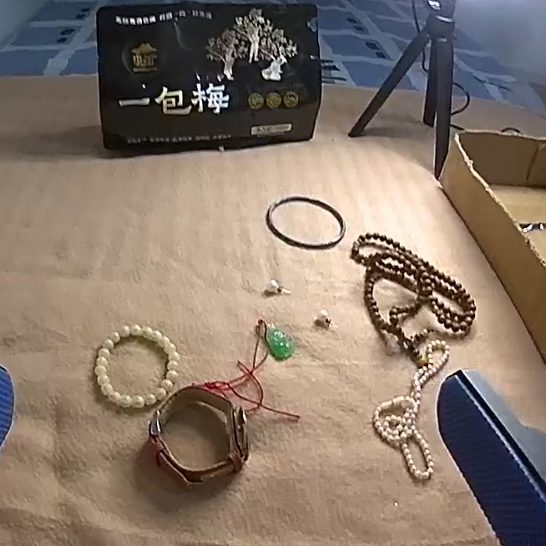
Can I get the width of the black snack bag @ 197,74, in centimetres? 15.2 centimetres.
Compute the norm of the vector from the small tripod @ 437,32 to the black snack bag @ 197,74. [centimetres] 26.9 centimetres.
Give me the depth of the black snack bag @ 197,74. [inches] 20.1 inches.
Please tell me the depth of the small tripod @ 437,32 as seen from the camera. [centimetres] 50.3 centimetres.
